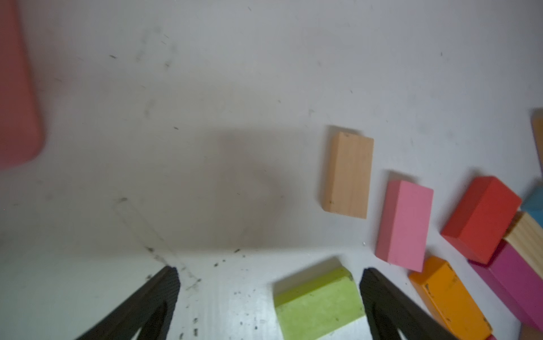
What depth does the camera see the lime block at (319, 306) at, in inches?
5.3 inches

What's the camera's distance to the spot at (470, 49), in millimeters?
177 millimeters

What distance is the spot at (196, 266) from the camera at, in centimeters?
14.1 centimeters

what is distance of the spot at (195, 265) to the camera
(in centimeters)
14.1 centimeters

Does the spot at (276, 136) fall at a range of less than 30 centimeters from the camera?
yep

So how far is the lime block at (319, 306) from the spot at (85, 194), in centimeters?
19.0 centimeters

